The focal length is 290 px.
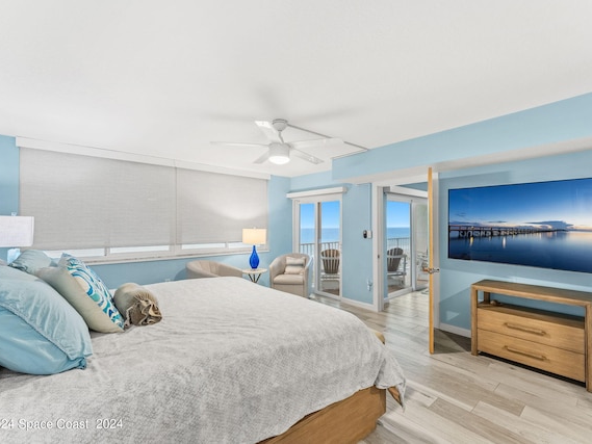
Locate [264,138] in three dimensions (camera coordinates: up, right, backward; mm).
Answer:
(968, -355, -3349)

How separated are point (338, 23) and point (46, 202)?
3.95 metres

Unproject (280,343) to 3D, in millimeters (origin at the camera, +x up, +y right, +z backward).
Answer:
(-652, -80, -1537)

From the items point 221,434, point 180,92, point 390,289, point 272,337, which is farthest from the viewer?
point 390,289

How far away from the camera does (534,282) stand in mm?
2889

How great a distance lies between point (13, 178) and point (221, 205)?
2.53 meters

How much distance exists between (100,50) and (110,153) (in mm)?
2594

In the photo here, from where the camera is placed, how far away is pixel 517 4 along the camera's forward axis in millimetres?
1328

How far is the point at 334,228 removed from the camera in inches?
210

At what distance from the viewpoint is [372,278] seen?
4.51 metres

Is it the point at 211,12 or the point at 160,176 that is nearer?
the point at 211,12

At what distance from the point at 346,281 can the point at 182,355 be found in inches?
154

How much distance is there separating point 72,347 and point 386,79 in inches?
91.9

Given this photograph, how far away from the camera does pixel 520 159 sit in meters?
2.92

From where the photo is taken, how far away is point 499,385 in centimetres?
235

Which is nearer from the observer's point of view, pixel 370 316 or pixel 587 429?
pixel 587 429

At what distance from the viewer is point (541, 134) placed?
237 cm

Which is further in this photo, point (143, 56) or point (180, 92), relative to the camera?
point (180, 92)

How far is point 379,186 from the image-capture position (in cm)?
449

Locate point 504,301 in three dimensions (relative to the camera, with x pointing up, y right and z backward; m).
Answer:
(-0.87, 2.30, -3.05)

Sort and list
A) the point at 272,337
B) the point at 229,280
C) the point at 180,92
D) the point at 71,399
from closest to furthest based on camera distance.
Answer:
the point at 71,399, the point at 272,337, the point at 180,92, the point at 229,280

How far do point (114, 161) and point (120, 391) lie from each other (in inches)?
149

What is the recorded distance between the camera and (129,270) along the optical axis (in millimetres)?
4167
